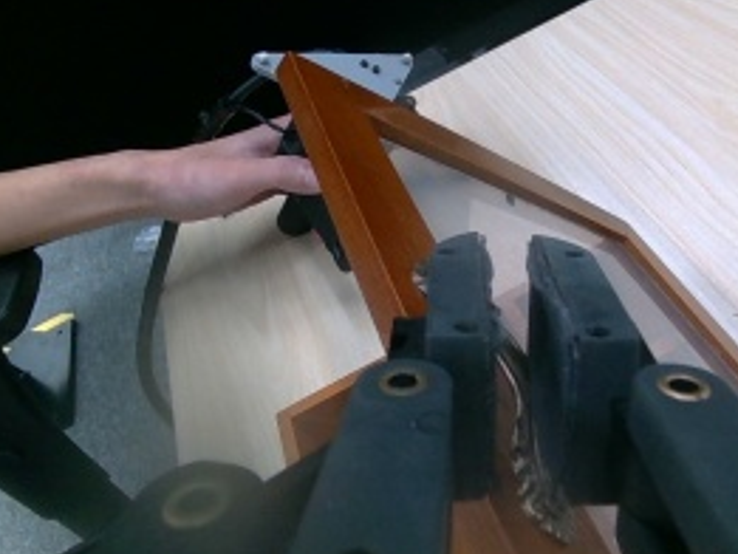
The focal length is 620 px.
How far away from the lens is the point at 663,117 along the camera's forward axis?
408mm

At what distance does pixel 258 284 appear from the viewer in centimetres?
46.2

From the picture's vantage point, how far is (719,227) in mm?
341

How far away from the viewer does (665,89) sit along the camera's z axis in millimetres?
423

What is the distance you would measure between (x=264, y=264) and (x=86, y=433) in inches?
43.09

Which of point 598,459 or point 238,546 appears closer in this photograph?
point 238,546

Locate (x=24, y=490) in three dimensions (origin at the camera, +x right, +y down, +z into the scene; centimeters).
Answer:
(-27.0, 16.8, 53.4)

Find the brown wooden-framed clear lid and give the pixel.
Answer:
(349,179)

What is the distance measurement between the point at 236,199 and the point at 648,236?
0.25 meters

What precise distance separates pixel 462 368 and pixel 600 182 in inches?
13.96

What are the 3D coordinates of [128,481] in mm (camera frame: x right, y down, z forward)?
(-453, 391, 1264)

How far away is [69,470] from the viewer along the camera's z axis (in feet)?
1.78

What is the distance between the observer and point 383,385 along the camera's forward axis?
72mm

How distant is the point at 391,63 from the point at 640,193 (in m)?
0.18

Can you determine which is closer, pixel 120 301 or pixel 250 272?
pixel 250 272

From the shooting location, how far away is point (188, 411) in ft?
1.37

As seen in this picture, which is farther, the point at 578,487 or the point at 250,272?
the point at 250,272

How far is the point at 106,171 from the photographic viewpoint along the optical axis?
40.0 cm
